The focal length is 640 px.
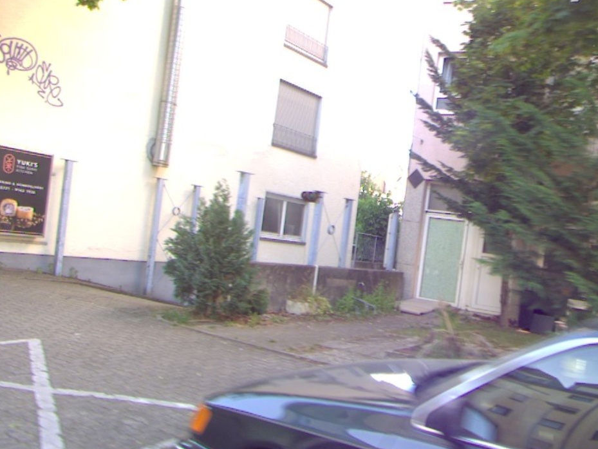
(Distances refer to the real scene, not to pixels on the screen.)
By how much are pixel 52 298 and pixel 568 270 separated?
788cm

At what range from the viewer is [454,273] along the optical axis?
15.2 metres

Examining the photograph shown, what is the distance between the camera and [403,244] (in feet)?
51.8

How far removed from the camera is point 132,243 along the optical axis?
1546 centimetres

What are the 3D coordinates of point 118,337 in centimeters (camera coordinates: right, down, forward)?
(-211, 132, 806)

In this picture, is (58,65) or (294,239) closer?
(58,65)

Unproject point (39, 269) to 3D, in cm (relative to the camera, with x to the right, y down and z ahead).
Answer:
(-512, 91, 1390)

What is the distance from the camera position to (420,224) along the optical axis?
15.7m

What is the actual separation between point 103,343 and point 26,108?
7329mm

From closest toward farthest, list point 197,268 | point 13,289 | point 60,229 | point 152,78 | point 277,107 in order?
point 197,268
point 13,289
point 60,229
point 152,78
point 277,107

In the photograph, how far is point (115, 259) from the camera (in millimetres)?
15180

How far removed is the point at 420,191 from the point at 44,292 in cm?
863

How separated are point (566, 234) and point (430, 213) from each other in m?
10.1

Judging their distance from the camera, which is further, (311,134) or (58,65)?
(311,134)

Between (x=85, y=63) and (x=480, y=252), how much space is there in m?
9.49

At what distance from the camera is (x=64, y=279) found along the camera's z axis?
47.0ft

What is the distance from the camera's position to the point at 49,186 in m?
13.7

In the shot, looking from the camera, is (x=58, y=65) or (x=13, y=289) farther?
(x=58, y=65)

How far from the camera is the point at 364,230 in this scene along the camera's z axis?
2363 centimetres

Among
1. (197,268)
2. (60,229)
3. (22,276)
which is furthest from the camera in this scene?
(60,229)

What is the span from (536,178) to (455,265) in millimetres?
8814

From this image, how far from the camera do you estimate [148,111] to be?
15513mm

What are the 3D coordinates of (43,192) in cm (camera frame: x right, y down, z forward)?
(-489, -57, 1358)
